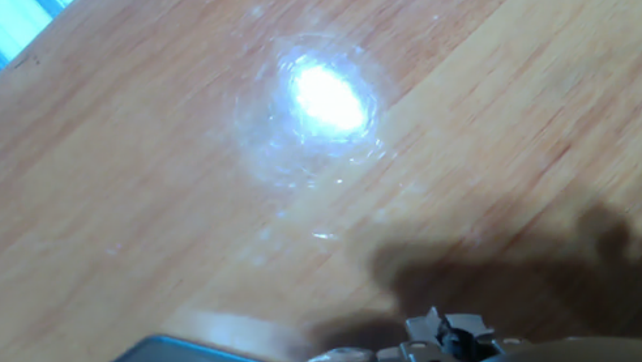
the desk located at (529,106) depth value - 32.9 centimeters
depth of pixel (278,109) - 33.5 centimeters
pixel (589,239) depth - 32.7 centimeters
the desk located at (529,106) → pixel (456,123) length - 4.2 centimeters
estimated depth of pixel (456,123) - 33.1 centimeters
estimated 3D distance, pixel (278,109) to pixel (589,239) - 18.9 centimeters
